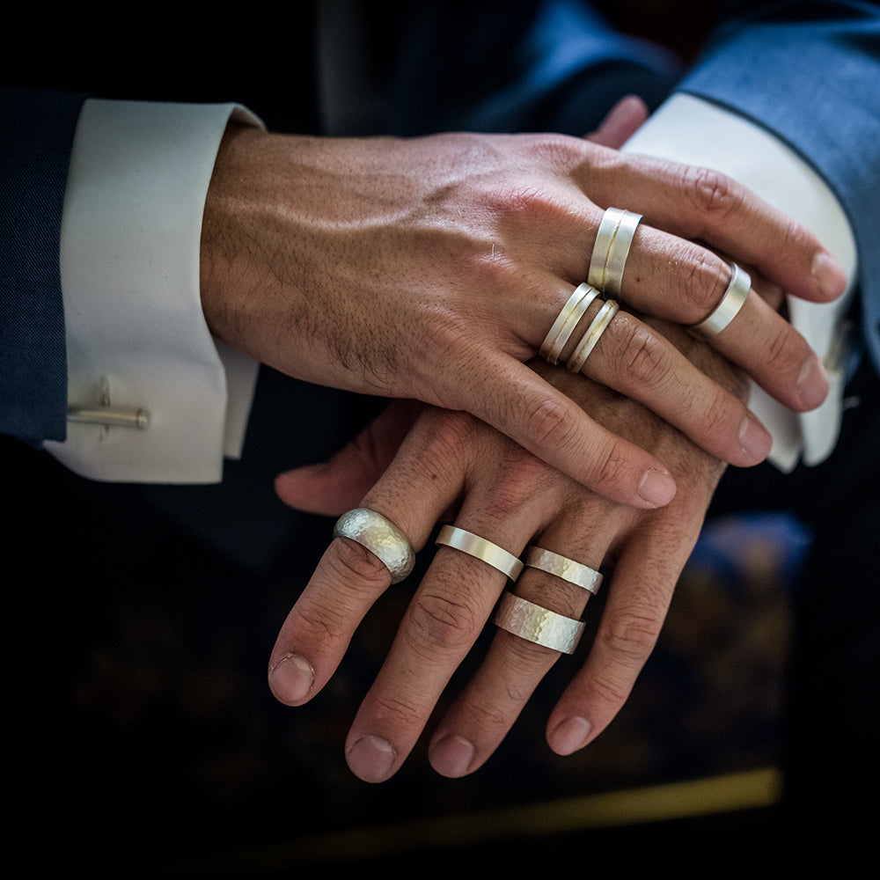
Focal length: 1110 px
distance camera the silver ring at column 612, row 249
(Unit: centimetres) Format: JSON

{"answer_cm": 27.2}

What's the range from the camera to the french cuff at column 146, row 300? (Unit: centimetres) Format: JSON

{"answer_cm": 28.4}

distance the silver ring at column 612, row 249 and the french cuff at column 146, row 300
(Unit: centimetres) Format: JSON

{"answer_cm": 11.9}

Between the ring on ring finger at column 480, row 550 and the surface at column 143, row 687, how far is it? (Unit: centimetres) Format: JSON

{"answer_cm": 14.0}

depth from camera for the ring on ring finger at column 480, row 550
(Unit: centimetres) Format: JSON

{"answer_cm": 26.2}

